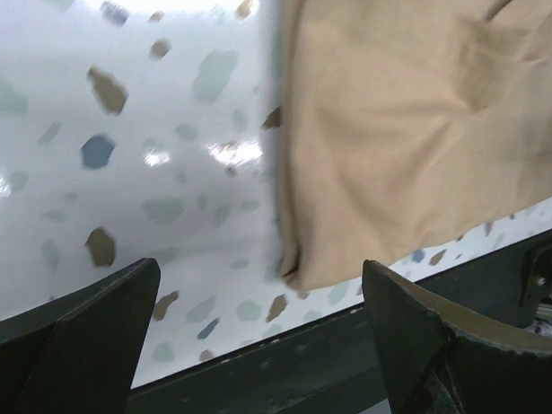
the tan t-shirt at 416,117 camera depth (cm): 20.9
point 64,245 distance from viewpoint (cm): 15.7
the tan t-shirt at 416,117–point 263,146 distance (cm): 9.6
point 150,48 vs point 395,195 closest: point 150,48
depth of point 343,303 (cm): 25.6
closer: point 138,155 or point 253,327: point 138,155
point 64,245 distance from point 253,327 (cm): 12.1
estimated depth of point 263,146 (cm): 18.6
